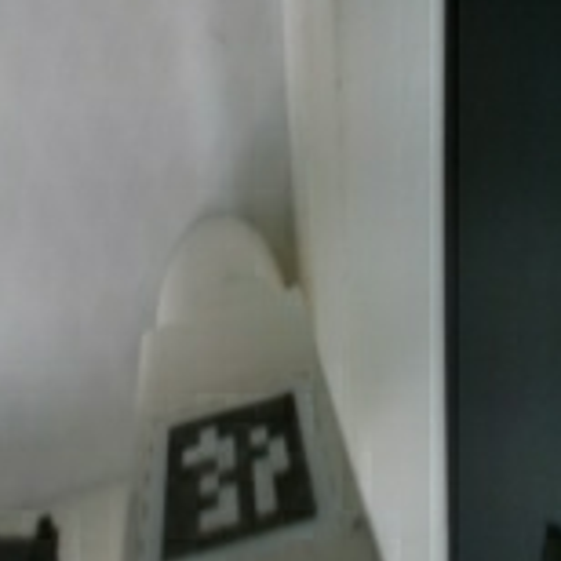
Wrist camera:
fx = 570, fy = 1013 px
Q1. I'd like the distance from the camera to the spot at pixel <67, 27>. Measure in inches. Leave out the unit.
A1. 5.0

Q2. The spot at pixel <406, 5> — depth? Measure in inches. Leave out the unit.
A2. 4.3

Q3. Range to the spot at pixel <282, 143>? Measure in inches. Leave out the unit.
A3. 5.4

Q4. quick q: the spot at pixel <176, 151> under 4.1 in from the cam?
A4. nope

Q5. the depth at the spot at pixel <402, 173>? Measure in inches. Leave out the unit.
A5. 4.6

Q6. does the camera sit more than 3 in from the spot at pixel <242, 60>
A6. yep

